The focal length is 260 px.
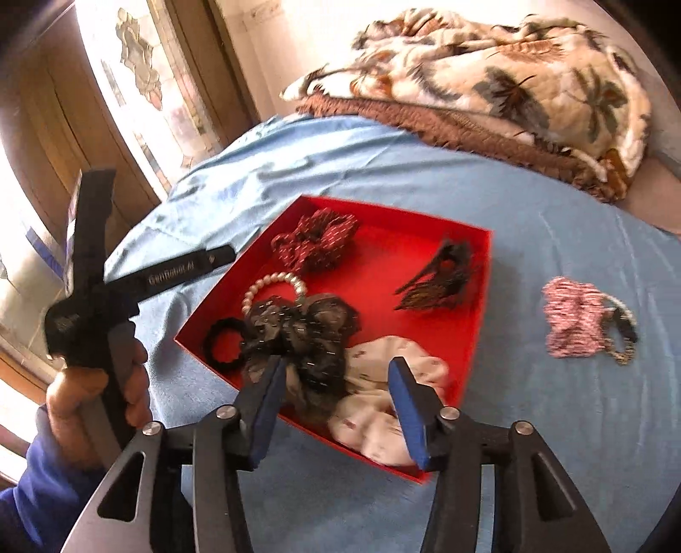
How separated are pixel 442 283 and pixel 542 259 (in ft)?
0.52

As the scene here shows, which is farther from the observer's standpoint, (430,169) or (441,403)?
(430,169)

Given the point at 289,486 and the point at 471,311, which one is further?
the point at 471,311

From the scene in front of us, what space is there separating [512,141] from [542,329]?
369mm

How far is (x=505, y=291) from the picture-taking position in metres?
0.22

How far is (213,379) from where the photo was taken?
0.21 metres

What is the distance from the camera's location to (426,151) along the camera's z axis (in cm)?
42.6

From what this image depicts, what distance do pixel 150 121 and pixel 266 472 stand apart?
1110 mm

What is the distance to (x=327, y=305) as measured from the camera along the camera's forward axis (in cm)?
19.0

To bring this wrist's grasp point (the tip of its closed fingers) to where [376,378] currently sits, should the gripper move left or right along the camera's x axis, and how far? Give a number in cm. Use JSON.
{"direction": "right", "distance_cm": 2.7}

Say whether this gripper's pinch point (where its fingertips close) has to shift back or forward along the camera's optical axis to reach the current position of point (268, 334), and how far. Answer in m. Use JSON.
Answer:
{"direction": "forward", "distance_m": 0.054}

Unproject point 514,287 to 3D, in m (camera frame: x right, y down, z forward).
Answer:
(0.182, -0.006, 0.221)

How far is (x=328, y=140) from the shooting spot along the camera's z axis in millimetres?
497

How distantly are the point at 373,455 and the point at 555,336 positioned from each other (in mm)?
179

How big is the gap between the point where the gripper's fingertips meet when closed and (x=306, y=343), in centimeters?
4.1

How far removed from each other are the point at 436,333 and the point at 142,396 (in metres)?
0.24

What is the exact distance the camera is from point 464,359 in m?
0.19

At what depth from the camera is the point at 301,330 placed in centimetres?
16.9

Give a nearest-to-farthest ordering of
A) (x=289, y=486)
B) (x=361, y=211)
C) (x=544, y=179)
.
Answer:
(x=289, y=486) < (x=361, y=211) < (x=544, y=179)

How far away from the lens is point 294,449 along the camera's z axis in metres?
0.17

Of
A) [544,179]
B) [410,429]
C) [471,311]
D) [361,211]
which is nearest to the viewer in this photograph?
[410,429]

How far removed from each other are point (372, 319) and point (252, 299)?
12.5 centimetres

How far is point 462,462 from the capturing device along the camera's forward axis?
0.174 feet

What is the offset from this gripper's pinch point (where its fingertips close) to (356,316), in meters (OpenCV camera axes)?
(0.014, -0.020, 0.065)

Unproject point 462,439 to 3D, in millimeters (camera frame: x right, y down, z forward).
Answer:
(37, 43, 62)

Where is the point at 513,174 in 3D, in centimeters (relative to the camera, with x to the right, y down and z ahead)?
(31.0, -20.8, 34.3)
